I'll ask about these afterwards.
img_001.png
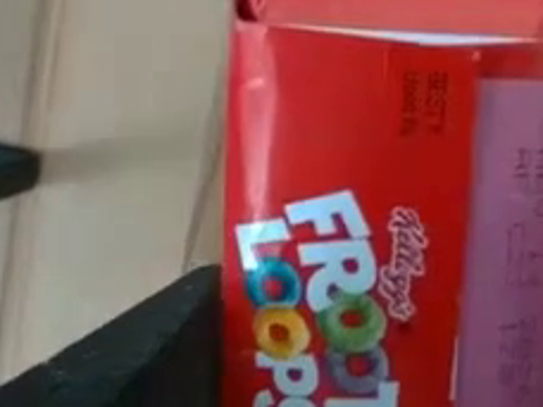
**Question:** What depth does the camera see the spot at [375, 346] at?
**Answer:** about 0.088 m

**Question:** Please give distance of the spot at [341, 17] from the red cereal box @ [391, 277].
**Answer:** about 0.029 m

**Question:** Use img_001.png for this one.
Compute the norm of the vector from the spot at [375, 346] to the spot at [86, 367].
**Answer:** about 0.031 m

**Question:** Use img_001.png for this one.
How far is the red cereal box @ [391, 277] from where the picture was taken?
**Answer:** about 0.086 m

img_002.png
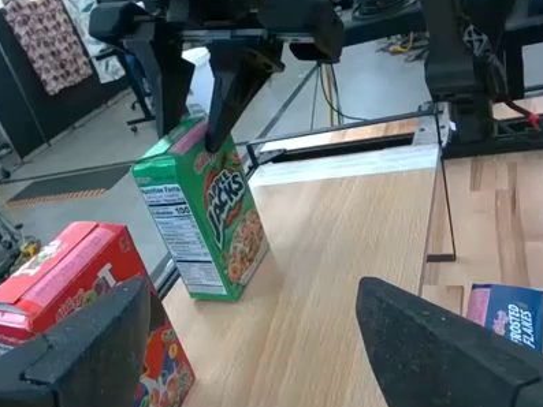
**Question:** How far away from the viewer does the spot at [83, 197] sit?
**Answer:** about 3.403 m

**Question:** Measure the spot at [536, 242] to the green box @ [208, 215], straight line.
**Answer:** about 0.380 m

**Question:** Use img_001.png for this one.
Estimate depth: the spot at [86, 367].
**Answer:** about 0.077 m

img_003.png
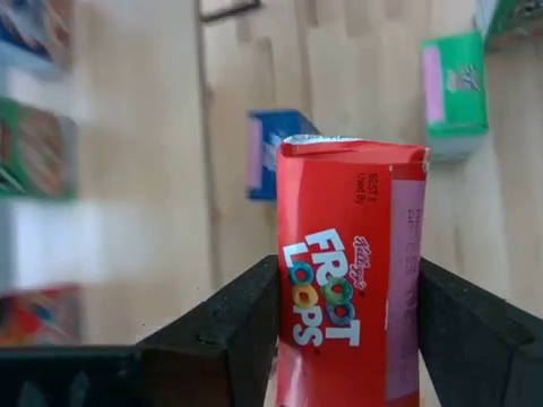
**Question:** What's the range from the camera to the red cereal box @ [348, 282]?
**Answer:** about 0.088 m

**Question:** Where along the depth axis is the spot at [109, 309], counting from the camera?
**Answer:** about 0.307 m

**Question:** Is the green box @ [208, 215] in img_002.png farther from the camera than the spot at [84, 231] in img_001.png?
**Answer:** yep

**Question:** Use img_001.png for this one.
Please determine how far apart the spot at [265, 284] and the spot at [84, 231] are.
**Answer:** about 0.157 m

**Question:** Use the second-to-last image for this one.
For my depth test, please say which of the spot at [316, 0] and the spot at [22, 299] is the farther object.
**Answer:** the spot at [316, 0]

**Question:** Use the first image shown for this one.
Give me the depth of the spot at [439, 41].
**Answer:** about 0.082 m

